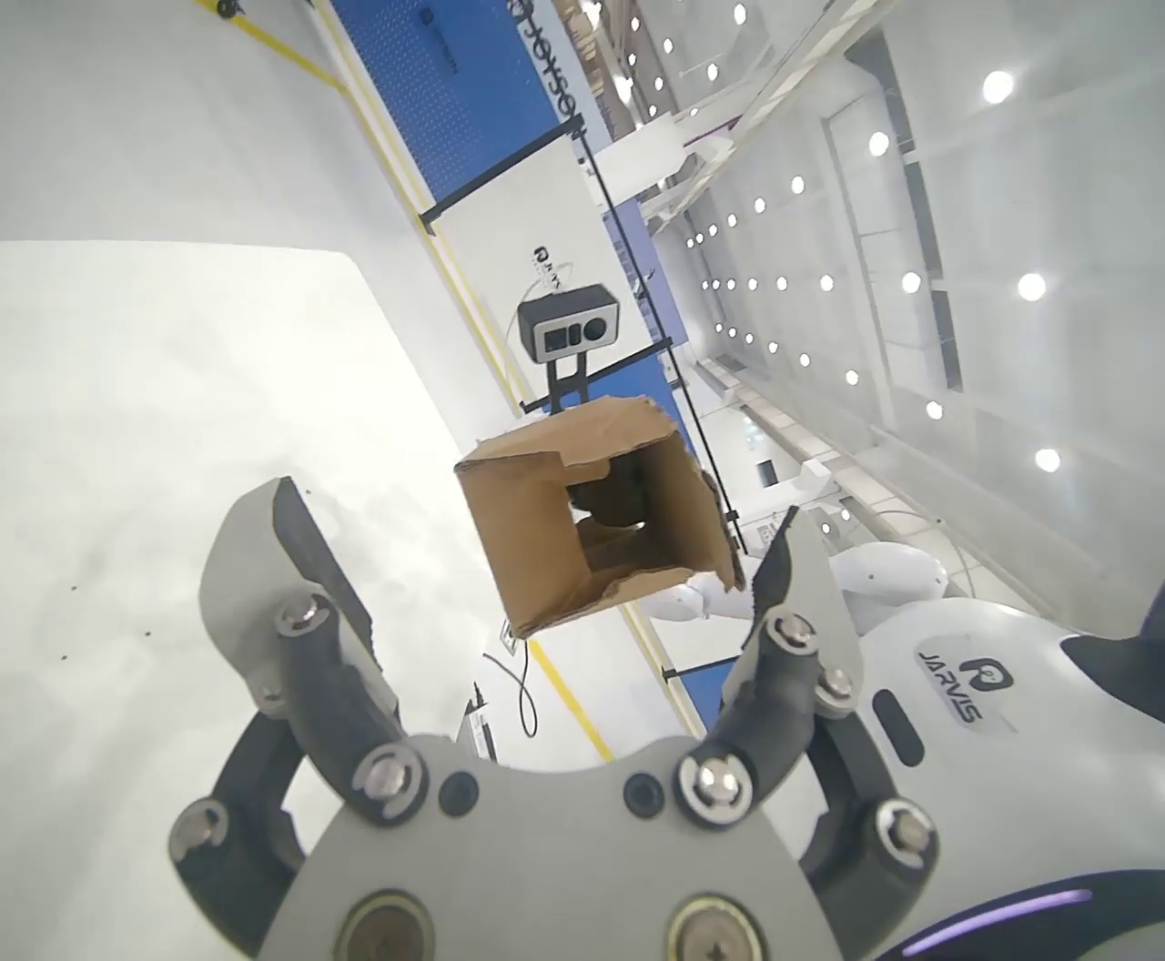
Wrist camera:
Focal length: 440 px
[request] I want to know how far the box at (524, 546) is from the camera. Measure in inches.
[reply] ~7.1 in
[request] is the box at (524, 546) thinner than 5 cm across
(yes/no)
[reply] no
